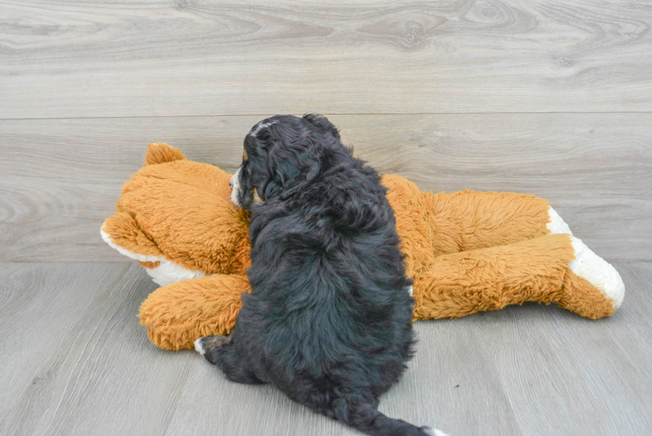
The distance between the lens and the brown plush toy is 84 centimetres.
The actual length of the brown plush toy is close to 66 centimetres.
